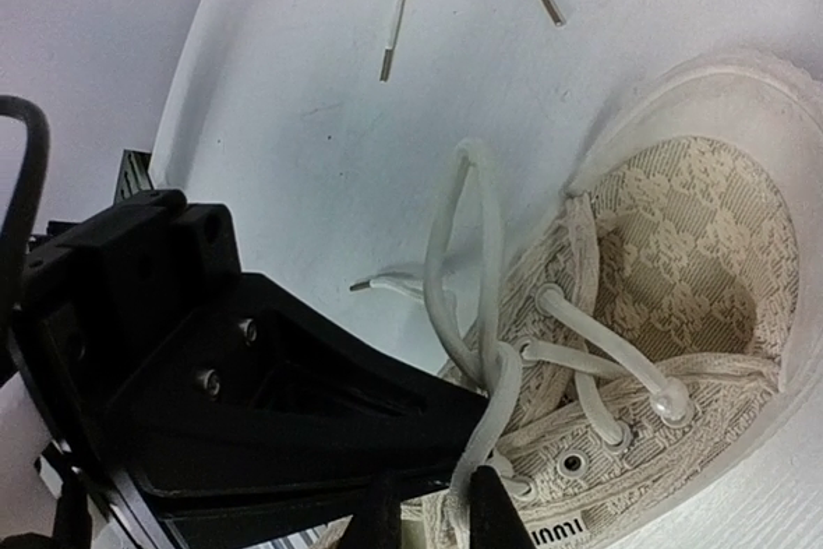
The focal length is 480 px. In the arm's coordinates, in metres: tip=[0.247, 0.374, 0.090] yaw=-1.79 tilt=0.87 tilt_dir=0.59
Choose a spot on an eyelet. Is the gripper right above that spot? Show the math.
Eyelet: at (575, 463)
Where the gripper would land: (532, 440)
Gap right in the image ≈ 0.011 m
Gap up in the image ≈ -0.006 m
Image right, in the arm's axes = (cos(yaw), sin(yaw)) = (cos(-1.79), sin(-1.79)) = (-0.217, -0.976)
Image up, in the arm's axes = (-sin(yaw), cos(yaw)) = (0.976, -0.217)
Move = gap right × image right + gap up × image up = 0.011 × (-0.217, -0.976) + (-0.006) × (0.976, -0.217) = (-0.008, -0.009) m
Goal = tip + move = (0.247, 0.374) + (-0.008, -0.009) = (0.239, 0.365) m
Length of the move = √((-0.008)² + (-0.009)²) = 0.012 m
Lined up (within 0.02 m)? 0.012 < 0.02, so yes
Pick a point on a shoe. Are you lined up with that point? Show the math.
Shoe: at (677, 310)
Where the gripper would land: (532, 440)
Gap right in the image ≈ 0.033 m
Gap up in the image ≈ 0.034 m
Image right, in the arm's axes = (cos(yaw), sin(yaw)) = (cos(-1.79), sin(-1.79)) = (-0.217, -0.976)
Image up, in the arm's axes = (-sin(yaw), cos(yaw)) = (0.976, -0.217)
Move = gap right × image right + gap up × image up = 0.033 × (-0.217, -0.976) + 0.034 × (0.976, -0.217) = (0.026, -0.040) m
Goal = tip + move = (0.247, 0.374) + (0.026, -0.040) = (0.273, 0.334) m
Length of the move = √(0.026² + (-0.040)²) = 0.048 m
Lined up (within 0.02 m)? 0.048 ≥ 0.02, so no
